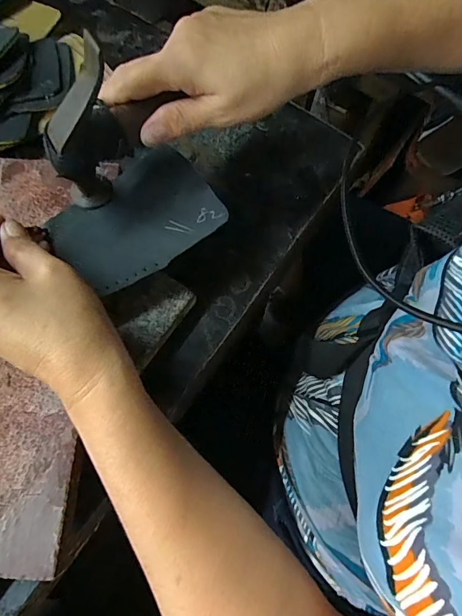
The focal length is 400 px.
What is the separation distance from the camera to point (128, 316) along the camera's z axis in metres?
0.297

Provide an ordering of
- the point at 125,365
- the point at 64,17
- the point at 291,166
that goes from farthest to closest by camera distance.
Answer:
the point at 64,17, the point at 291,166, the point at 125,365

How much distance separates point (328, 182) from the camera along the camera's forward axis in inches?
13.74

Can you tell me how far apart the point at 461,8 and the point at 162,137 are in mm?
199

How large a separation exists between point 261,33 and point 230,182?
127 mm

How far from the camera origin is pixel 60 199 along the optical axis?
29.9 centimetres

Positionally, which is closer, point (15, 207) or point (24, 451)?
point (24, 451)

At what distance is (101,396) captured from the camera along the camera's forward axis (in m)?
0.215

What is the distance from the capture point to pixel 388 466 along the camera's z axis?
211mm

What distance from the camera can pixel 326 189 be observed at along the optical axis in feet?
1.138

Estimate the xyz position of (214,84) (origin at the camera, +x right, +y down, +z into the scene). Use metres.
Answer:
(-0.010, -0.134, 0.239)

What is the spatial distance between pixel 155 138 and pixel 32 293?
125 millimetres

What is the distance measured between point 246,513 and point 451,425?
12.9cm

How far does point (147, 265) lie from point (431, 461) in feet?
0.683

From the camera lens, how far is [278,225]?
0.339 metres

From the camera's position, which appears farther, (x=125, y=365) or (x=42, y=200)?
(x=42, y=200)

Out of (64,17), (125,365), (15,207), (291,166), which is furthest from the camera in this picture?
(64,17)

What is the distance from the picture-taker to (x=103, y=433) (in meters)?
0.212

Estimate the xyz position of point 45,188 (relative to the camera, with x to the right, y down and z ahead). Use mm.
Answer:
(-141, -91, 304)

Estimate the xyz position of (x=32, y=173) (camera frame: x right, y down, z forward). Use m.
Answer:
(-0.154, -0.104, 0.308)

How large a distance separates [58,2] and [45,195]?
0.855 ft

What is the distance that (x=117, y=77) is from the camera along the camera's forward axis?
0.243 meters

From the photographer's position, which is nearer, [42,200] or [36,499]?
[36,499]
